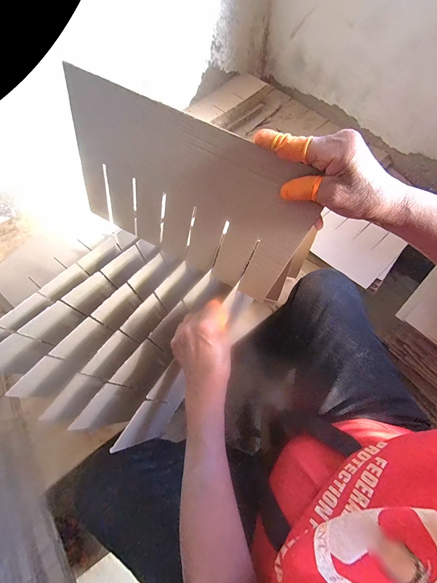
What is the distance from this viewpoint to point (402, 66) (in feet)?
2.090

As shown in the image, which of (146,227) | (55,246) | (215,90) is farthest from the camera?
(215,90)

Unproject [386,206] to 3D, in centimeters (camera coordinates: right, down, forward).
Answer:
(15.7, -8.0, 21.7)

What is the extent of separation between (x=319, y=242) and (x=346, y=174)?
0.378m

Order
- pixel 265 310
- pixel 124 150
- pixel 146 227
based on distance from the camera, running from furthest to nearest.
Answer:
pixel 265 310 → pixel 146 227 → pixel 124 150

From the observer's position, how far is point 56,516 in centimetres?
43.3

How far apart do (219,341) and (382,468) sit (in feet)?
0.677

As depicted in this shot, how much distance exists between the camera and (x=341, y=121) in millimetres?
836

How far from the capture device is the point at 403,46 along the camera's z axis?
613mm

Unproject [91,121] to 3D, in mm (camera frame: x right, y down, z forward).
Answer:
(-161, -216, 294)

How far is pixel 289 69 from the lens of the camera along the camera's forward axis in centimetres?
84.4

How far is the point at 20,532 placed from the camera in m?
0.382

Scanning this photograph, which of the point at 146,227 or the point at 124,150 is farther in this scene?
the point at 146,227

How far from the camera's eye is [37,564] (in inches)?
14.60

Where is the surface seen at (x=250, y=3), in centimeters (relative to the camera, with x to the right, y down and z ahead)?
(10.0, -90.8, 73.1)

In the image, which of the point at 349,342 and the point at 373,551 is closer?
the point at 373,551

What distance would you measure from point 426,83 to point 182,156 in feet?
2.631

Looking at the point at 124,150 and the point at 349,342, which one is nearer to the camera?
the point at 124,150

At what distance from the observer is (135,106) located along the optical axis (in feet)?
0.859

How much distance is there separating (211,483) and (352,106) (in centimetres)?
108.0

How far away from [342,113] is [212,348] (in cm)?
98.7

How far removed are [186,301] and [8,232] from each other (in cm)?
71.6

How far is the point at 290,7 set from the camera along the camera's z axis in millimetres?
717
